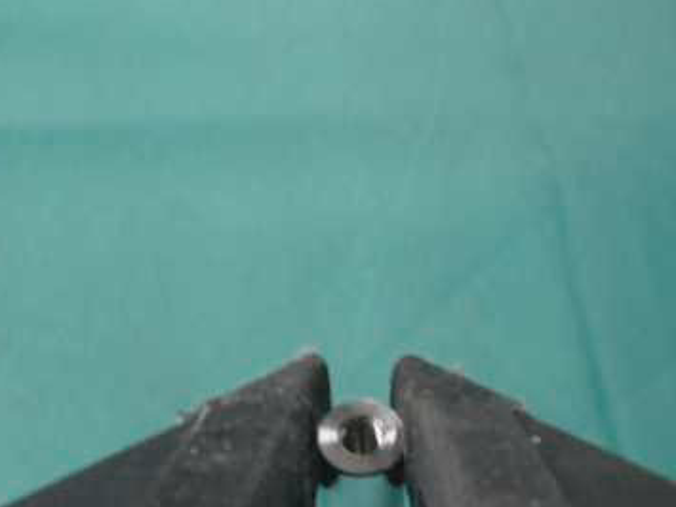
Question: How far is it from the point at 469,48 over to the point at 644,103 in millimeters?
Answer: Around 54 mm

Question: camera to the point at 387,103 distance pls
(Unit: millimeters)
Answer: Around 357 mm

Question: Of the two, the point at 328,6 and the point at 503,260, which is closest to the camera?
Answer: The point at 503,260

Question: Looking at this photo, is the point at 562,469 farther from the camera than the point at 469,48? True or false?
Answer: False

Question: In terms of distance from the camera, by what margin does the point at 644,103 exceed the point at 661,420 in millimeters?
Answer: Around 67 mm

